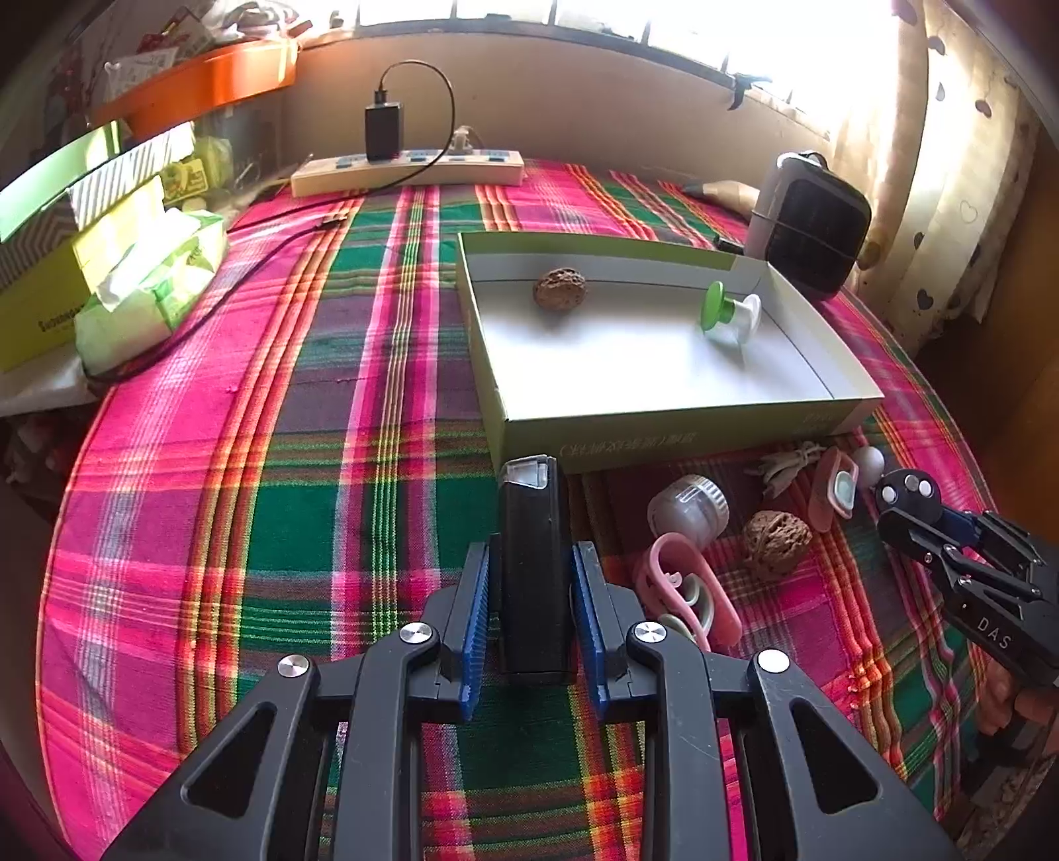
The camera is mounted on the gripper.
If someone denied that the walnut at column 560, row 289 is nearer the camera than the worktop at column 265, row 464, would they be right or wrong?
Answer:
right
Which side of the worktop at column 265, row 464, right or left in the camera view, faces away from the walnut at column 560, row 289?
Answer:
left
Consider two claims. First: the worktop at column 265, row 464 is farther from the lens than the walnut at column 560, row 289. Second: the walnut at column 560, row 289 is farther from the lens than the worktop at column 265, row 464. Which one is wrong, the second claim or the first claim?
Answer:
the first claim
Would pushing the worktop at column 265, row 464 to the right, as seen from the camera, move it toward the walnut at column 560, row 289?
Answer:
yes
